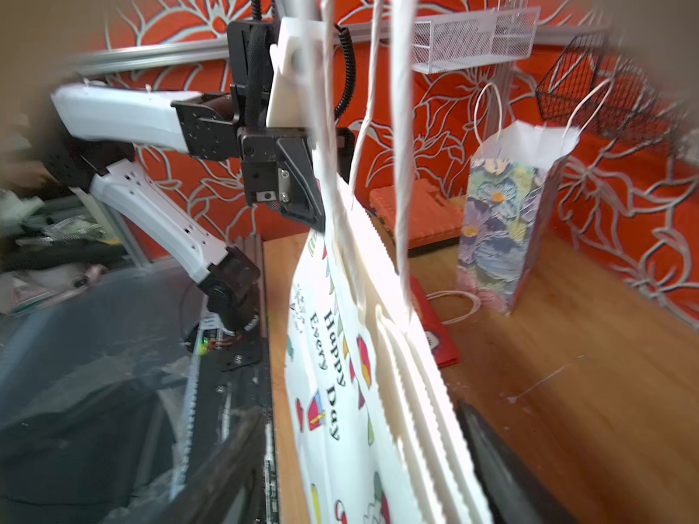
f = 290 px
1. What's the additional depth of the spot at pixel column 471, row 292 compared with the spot at pixel column 593, row 444?
20cm
2. What's the additional depth of the spot at pixel column 452, row 56 compared with the spot at pixel column 504, row 463?
53cm
3. What's the additional depth of the spot at pixel column 693, row 295 compared with the spot at pixel column 269, row 471?
11cm
4. Please tell me the depth of the spot at pixel column 126, row 141 as seen from the camera.
40cm
5. Measure the straight-line distance from the spot at pixel column 504, row 463 to the spot at pixel column 269, row 471.
42cm
